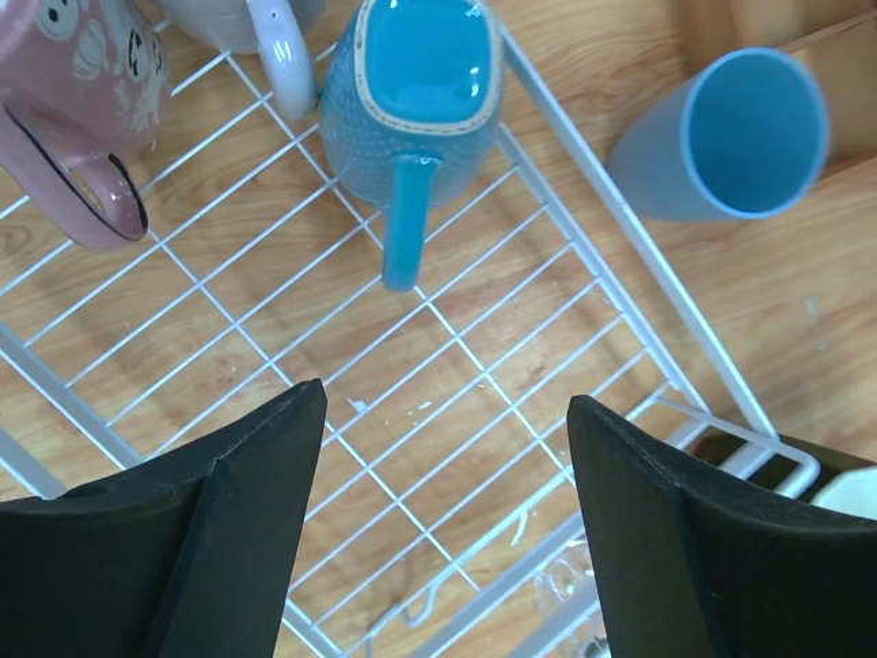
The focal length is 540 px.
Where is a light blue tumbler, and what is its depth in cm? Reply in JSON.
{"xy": [732, 147], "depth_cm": 30.4}
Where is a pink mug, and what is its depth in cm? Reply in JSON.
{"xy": [84, 62], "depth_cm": 17.8}
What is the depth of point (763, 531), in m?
0.057
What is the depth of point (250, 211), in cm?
31.3
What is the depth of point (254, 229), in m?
0.314
